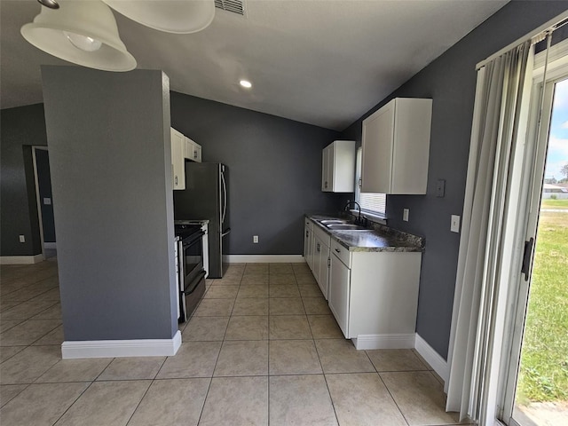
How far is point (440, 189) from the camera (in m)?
1.896
